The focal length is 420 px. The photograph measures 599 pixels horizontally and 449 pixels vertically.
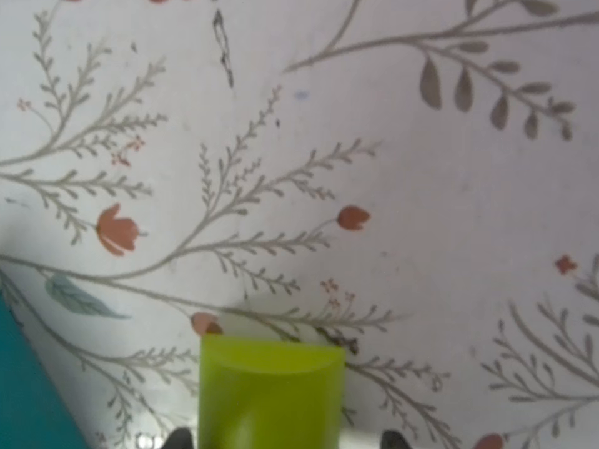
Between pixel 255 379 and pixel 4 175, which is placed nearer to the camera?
pixel 255 379

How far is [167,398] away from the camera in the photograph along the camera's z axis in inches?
4.31

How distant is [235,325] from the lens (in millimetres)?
105

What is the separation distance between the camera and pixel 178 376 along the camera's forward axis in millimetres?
108

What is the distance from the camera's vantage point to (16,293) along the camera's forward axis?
10.9 centimetres

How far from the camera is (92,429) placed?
0.371ft

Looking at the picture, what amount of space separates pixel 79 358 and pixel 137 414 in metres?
0.021

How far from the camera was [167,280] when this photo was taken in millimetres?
105

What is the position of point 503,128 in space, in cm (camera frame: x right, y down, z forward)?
(4.4, -2.0, 9.3)

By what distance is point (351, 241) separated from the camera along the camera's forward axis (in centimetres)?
9.9

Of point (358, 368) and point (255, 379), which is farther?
point (358, 368)

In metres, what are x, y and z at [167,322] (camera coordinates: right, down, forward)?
(-0.034, 0.023, 0.107)

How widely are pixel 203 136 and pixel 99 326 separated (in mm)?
55

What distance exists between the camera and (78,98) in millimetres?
101

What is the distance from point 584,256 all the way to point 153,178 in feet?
0.332

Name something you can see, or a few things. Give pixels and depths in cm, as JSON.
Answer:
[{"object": "lime-green block", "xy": [270, 416], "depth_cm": 8.4}]

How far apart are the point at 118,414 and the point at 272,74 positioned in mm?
92

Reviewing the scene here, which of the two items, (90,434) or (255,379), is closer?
(255,379)
